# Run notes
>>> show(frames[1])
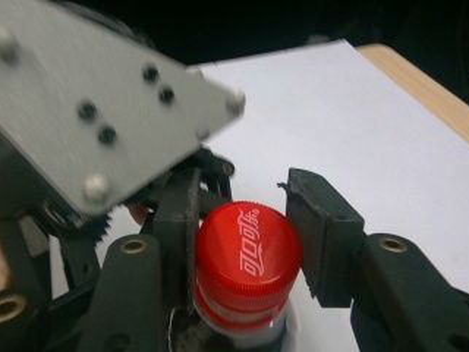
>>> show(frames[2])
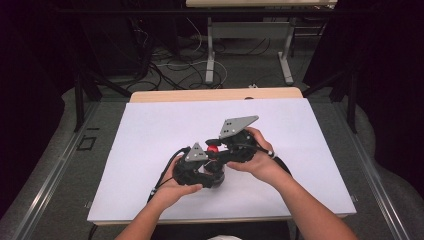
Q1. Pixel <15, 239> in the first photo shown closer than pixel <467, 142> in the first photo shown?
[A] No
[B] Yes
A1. B

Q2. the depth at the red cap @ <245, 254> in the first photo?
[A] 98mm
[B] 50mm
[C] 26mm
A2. A

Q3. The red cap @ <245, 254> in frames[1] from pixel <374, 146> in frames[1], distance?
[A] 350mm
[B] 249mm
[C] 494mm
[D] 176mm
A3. A

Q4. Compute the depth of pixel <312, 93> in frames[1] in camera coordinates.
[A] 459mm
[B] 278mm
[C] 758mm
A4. A

